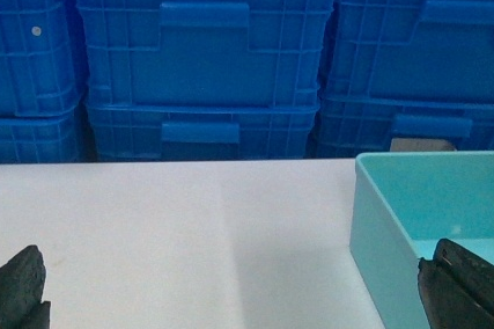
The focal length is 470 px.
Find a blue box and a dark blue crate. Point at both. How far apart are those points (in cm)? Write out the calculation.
Blue box: pixel (225, 42), depth: about 57.1 cm
Dark blue crate: pixel (404, 41), depth: about 60.6 cm
Difference across the image: about 23.5 cm
Depth difference = 60.6 - 57.1 = 3.5 cm
Straight-line distance = sqrt(difference across the image^2 + depth difference^2) = sqrt(23.5^2 + 3.5^2) = 23.8 cm
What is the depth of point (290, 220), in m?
0.499
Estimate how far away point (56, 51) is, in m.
0.548
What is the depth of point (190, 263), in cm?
44.7
